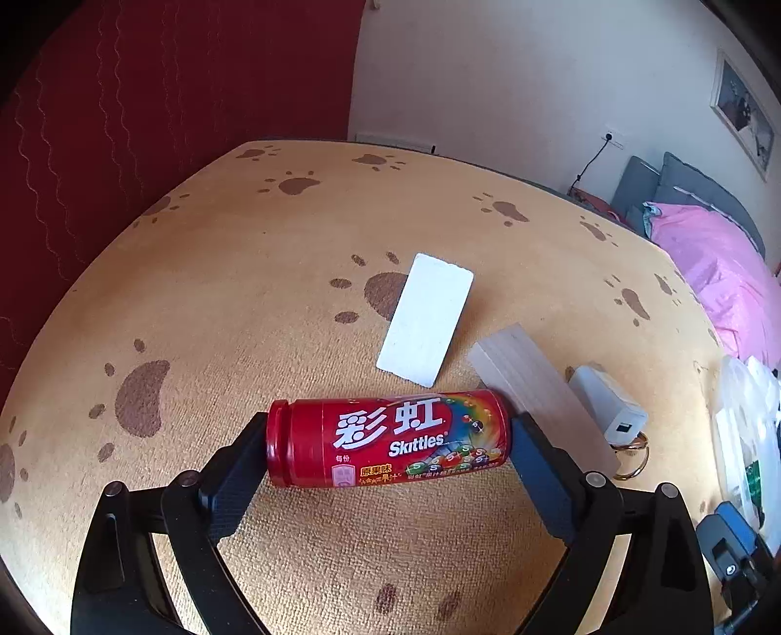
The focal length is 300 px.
the white flat block seen at 424,320 long side: 5.9 centimeters.
the white flat block seen at 424,320 grasp width: 2.9 centimeters.
nearer to lens (the white flat block seen at 424,320 / the pale wooden block seen at 536,396): The pale wooden block.
depth reading for the white charger seen at 607,411: 11.0 centimeters.
